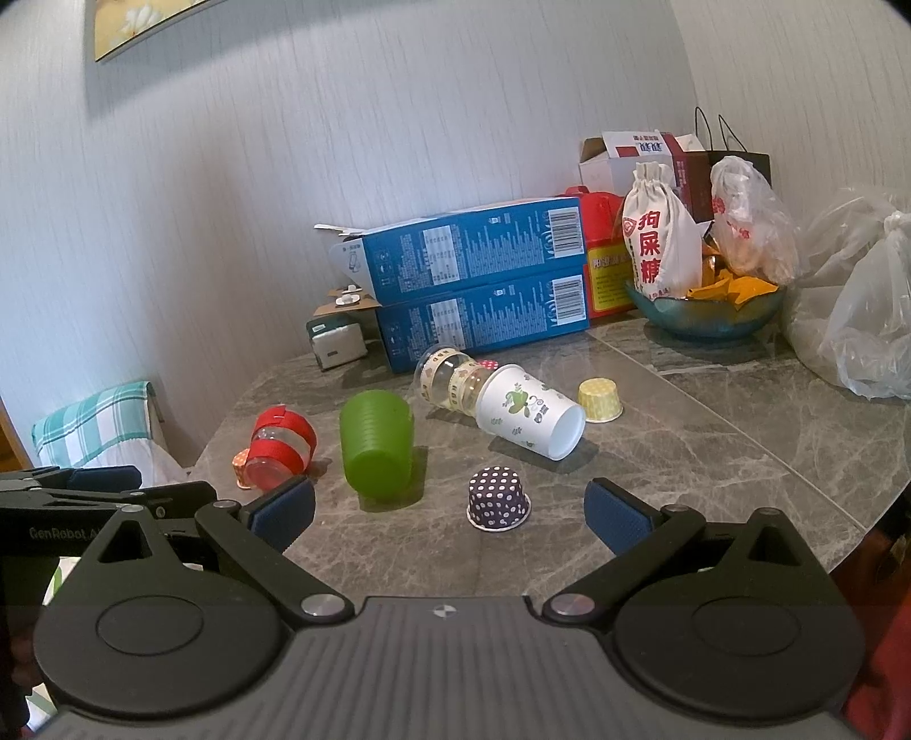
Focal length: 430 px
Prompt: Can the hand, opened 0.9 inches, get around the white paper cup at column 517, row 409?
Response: nope

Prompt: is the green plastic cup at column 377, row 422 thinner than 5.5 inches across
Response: yep

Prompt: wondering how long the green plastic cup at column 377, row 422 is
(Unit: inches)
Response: 3.9 inches

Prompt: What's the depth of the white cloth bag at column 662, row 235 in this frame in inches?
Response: 18.1 inches

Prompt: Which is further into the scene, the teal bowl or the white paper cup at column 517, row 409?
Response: the teal bowl

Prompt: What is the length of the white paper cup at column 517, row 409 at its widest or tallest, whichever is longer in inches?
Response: 3.7 inches

